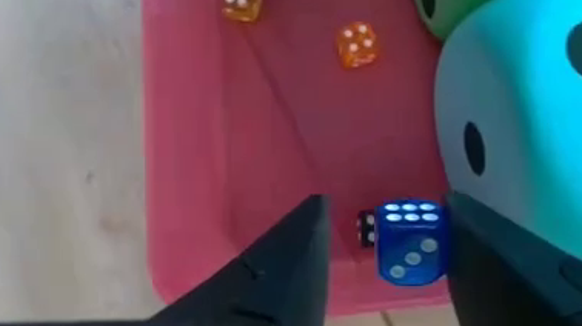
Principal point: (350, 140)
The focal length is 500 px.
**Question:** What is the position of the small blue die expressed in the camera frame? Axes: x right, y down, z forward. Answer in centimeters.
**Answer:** [1.3, 1.6, 9.9]

